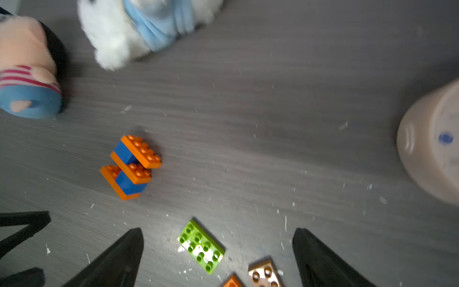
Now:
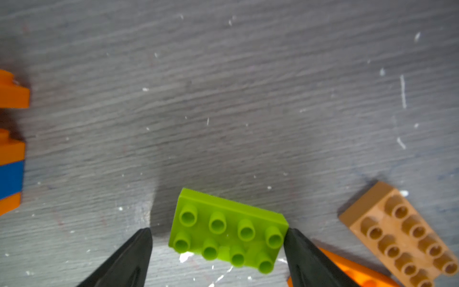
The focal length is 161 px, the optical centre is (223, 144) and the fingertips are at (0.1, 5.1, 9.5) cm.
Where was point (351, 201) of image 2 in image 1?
[255, 263]
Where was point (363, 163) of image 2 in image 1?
[264, 247]
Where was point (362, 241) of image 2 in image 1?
[251, 282]
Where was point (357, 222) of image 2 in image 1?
[251, 271]
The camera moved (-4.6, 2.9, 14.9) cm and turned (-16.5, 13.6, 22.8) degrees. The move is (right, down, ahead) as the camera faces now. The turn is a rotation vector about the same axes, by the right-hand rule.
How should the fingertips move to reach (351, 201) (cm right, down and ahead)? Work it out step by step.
Match in image 1: (255, 263)
Lens distortion: small
With the camera's turn undone = (255, 263) rotated by (16.5, -13.6, -22.8) degrees = (243, 190)
Shift in x = 243 − 351 = -108 px
Pixels from centre = 243 − 223 = 20 px
Depth = (focal length × move right − pixels from centre × move ahead) ÷ shift = (161 × (-4.6) − 20 × 14.9) ÷ (-108) = (-740.6 − 298) ÷ (-108) = -1038.6 ÷ (-108) = 9.6 cm
Right of the camera ≈ 7.7 cm
Down from the camera ≈ 3.2 cm
Offset = (right, down, depth) − fingertips = (7.7, 3.2, 9.6) − (0.1, 5.1, 9.5) = (7.6, -1.9, 0.1) cm
Between the fingers? no
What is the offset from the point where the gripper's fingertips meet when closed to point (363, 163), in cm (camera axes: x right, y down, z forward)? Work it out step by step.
Match in image 1: (264, 247)
Lens distortion: small
With the camera's turn undone = (264, 247) rotated by (16.5, -13.6, -22.8) degrees = (246, 176)
Shift in x = 246 − 363 = -117 px
Pixels from centre = 246 − 223 = 23 px
Depth = (focal length × move right − pixels from centre × move ahead) ÷ shift = (161 × (-4.6) − 23 × 14.9) ÷ (-117) = (-740.6 − 342.7) ÷ (-117) = -1083.3 ÷ (-117) = 9.3 cm
Right of the camera = (x − centre x) × depth ÷ focal length = (363 − 223) × 9.3 ÷ 161 = 8.1 cm
Down from the camera = (y − centre y) × depth ÷ focal length = (163 − 144) × 9.3 ÷ 161 = 1.1 cm
Offset = (right, down, depth) − fingertips = (8.1, 1.1, 9.3) − (0.1, 5.1, 9.5) = (8.0, -4.0, -0.2) cm
Between the fingers? no
